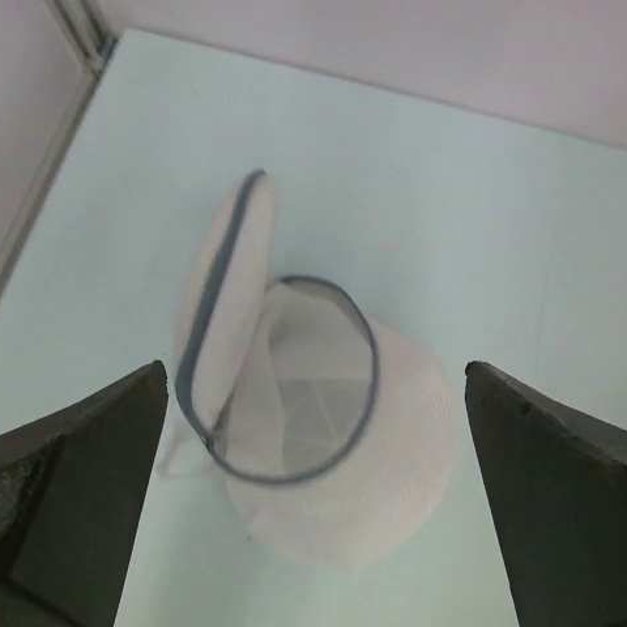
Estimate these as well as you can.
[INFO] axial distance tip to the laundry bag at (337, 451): 8.4 cm
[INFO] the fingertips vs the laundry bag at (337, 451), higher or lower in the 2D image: higher
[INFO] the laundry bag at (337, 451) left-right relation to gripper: right
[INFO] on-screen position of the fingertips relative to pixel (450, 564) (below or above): above
